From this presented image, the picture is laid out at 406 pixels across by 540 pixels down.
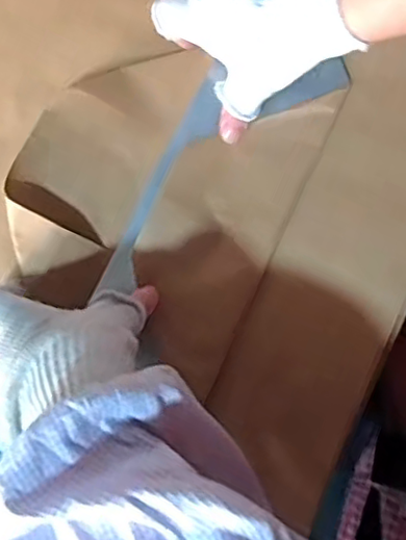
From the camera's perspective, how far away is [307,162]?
1.404 feet

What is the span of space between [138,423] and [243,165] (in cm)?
18.5

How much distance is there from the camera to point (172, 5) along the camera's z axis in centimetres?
40.6

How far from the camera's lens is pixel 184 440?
331mm

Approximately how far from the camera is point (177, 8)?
404mm

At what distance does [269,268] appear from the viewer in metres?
0.42

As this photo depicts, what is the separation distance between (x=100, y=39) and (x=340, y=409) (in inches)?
12.17

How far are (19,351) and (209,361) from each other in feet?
0.39

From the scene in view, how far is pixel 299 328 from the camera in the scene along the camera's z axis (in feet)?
1.39

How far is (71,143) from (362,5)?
0.22 meters

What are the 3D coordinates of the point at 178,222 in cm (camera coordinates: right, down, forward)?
(-1.6, -3.4, 43.0)

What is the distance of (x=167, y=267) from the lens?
1.416ft

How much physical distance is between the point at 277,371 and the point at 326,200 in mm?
117

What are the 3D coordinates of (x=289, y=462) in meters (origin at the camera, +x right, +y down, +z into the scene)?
(0.055, 0.115, 0.418)

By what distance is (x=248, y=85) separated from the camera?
404mm

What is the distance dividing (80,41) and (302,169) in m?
0.19

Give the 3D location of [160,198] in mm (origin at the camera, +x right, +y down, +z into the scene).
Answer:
(-28, -50, 431)

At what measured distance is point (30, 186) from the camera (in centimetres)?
42.8
